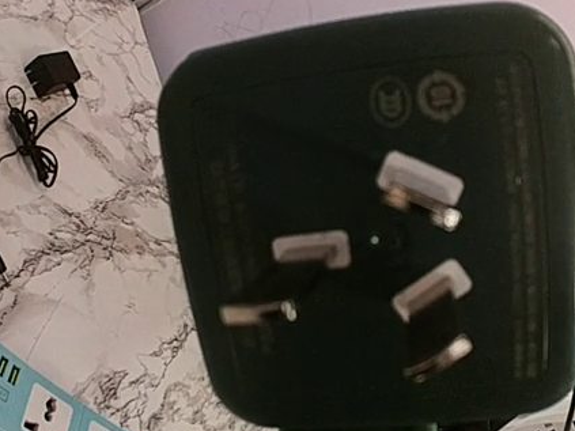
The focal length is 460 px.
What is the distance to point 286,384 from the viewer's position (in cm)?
6.2

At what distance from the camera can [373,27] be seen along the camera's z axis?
5.4 centimetres

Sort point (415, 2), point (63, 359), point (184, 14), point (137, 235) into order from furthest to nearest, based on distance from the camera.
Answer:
point (184, 14) > point (415, 2) > point (137, 235) > point (63, 359)

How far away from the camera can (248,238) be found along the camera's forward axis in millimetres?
61

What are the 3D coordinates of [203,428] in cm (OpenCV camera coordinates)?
(-8.9, 21.1, 42.2)

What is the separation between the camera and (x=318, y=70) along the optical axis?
2.19 inches

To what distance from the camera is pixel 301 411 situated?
0.062m

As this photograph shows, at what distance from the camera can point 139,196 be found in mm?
504

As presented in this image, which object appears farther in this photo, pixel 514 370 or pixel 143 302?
pixel 143 302

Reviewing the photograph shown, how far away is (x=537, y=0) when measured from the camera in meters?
0.546

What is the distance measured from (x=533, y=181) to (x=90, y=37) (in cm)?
58.7

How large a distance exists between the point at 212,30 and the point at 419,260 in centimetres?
70.7

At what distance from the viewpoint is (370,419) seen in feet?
0.196

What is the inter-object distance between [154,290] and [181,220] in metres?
0.420

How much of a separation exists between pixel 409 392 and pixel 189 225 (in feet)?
0.125

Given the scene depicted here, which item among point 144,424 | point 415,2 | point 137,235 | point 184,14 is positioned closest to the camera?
point 144,424

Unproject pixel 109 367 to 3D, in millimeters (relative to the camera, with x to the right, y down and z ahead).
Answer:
(-152, 124, 352)

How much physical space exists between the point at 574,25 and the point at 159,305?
2.161ft

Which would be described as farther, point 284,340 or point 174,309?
point 174,309

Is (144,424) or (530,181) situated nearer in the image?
(530,181)

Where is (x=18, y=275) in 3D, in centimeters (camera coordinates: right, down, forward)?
(-20.3, 4.1, 30.4)

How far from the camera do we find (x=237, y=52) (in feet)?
0.192
